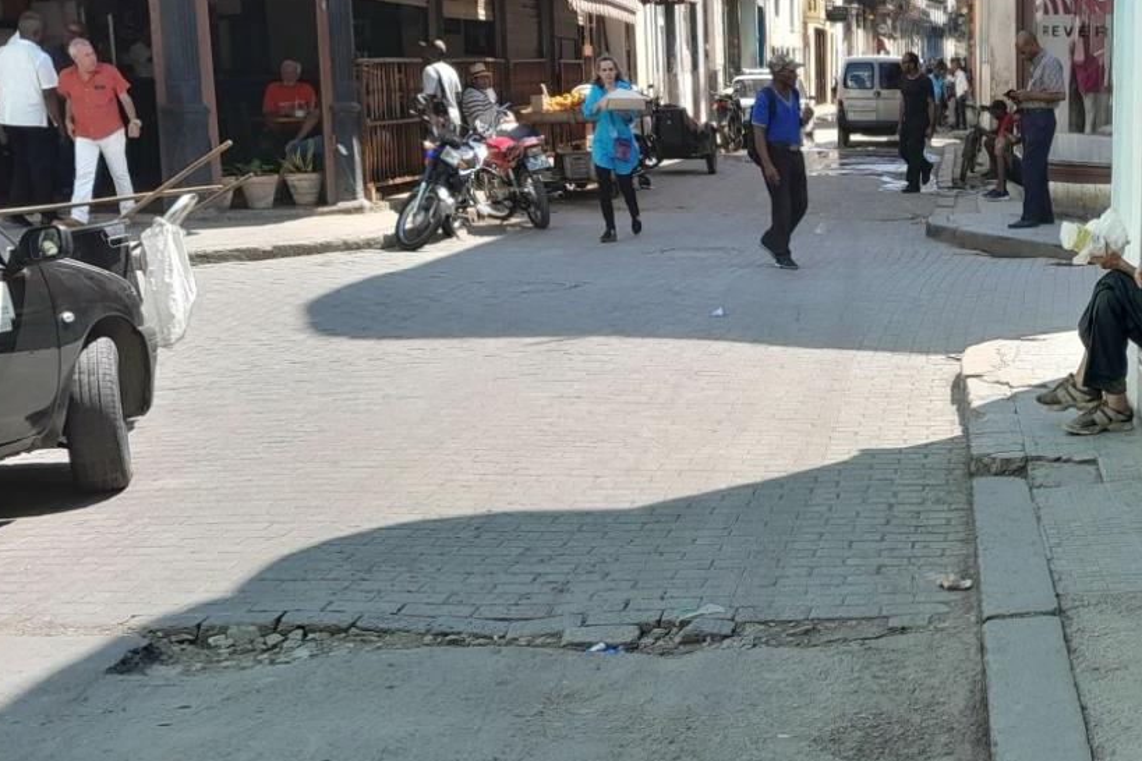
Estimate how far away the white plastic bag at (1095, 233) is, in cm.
751.2
